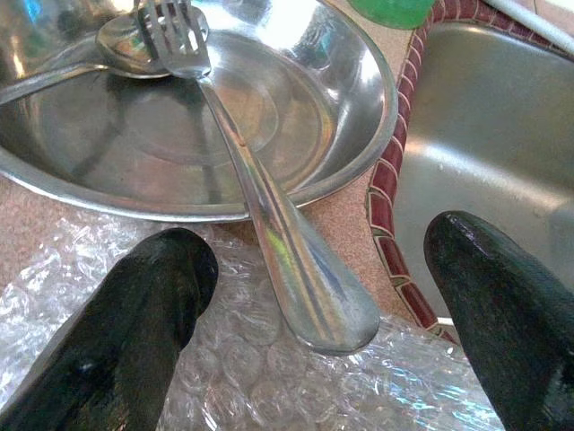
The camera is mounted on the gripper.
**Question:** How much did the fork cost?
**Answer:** The photo can't tell us what the fork cost.

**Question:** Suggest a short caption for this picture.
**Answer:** A gripper closes in on some cutlery by the sink.

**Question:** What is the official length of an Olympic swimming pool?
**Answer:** 50 metres

**Question:** If I drew a straight line from the spot at column 444, row 399 to the steel bowl at column 355, row 108, how long would it be?
**Answer:** Approx. 5 in

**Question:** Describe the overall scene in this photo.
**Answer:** A shiny metal bowl holding a fork and a spoon sits on a counter beside a metal sink edged with dark red tiles. Clear bubble wrap lies in front of the bowl, and two dark gripper fingers reach in from the bottom corners. Part of something green shows at the top edge.

